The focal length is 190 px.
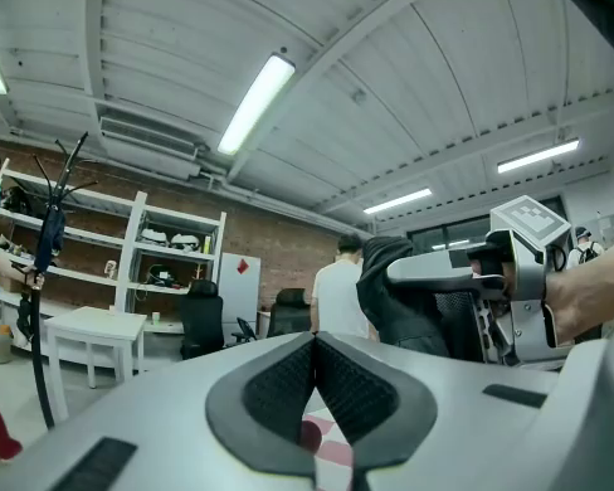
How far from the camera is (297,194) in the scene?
369.9cm

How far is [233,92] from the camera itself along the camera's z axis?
1546 mm

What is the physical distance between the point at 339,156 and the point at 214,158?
1.838 meters

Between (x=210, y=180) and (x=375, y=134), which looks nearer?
(x=375, y=134)

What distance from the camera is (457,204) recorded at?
11.331 feet

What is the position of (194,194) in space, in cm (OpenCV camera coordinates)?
(-178.4, -79.1, 272.1)

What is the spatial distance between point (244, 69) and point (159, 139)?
1384mm

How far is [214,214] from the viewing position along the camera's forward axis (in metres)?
2.894

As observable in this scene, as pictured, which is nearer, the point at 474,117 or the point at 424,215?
the point at 474,117

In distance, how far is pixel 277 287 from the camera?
3444mm

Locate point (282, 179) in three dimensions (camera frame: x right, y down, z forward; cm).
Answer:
(-43.2, -114.7, 318.5)

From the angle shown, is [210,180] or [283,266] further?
[283,266]

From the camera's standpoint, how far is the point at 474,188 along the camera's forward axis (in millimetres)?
2856

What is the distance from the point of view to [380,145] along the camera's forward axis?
222.1cm

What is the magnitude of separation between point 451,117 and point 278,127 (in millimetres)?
2038

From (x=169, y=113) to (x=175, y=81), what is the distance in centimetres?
50.8

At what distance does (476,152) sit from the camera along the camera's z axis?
1775 millimetres
